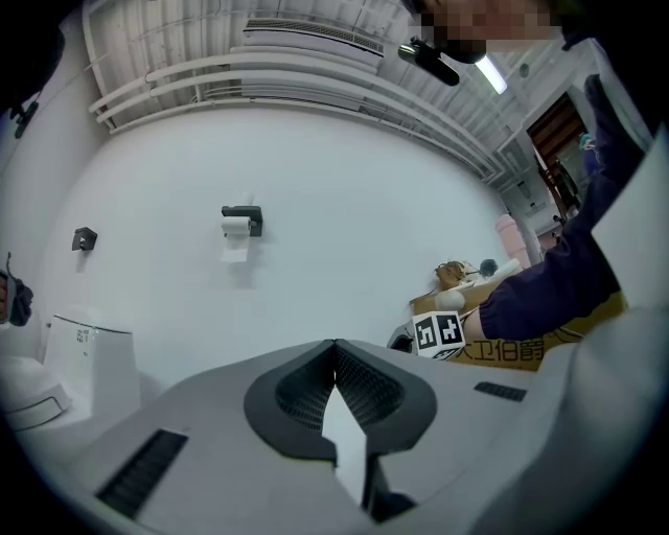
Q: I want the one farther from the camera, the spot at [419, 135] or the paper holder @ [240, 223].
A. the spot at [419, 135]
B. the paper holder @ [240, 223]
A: A.
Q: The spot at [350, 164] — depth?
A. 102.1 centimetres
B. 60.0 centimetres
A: A.
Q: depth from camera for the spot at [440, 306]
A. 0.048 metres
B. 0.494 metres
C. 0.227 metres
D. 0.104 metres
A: B.
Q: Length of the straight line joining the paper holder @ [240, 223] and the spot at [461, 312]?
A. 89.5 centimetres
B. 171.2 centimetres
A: A.
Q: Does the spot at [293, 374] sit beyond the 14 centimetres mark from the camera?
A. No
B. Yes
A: A.
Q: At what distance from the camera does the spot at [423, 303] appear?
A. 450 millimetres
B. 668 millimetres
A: B.
